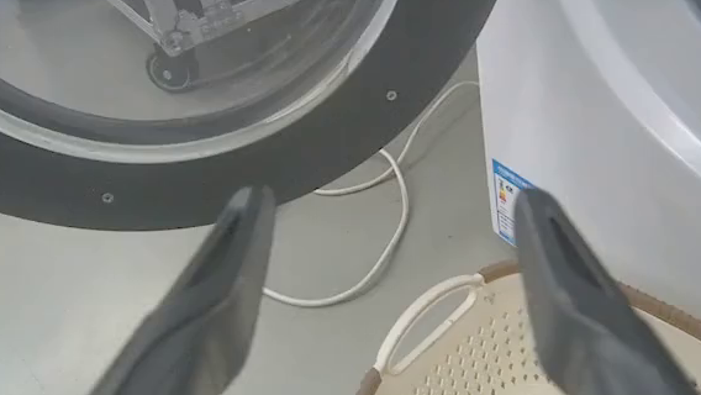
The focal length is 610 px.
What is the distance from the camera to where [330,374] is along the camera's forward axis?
63.2 centimetres

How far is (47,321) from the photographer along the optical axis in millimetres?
774

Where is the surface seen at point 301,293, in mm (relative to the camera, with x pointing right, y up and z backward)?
(-58, -114, -727)

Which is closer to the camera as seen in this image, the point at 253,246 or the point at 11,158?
the point at 253,246

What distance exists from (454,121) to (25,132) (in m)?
0.692

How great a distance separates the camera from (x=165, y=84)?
36.0 centimetres

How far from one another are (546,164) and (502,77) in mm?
88

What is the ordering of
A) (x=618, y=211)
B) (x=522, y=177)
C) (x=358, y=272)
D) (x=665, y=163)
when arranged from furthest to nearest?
(x=358, y=272) → (x=522, y=177) → (x=618, y=211) → (x=665, y=163)

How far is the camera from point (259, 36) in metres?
0.352

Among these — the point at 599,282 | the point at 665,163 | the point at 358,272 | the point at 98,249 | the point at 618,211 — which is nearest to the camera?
the point at 599,282

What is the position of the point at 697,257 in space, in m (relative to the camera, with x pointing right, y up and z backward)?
(0.252, -0.044, -0.426)

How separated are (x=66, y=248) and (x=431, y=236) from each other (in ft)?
1.727

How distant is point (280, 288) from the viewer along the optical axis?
0.736 meters

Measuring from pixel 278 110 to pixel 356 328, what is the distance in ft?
1.214

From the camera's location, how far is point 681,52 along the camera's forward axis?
379 millimetres

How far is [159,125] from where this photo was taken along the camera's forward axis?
0.369 metres

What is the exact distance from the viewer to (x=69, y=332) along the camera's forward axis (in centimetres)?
75.4

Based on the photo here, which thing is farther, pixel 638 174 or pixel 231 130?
pixel 638 174

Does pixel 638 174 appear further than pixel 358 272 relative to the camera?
No

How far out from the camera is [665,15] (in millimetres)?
377

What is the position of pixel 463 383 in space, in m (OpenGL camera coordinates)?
(0.096, -0.158, -0.516)

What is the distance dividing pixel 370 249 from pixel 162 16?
1.527 feet

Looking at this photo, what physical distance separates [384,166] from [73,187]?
537mm
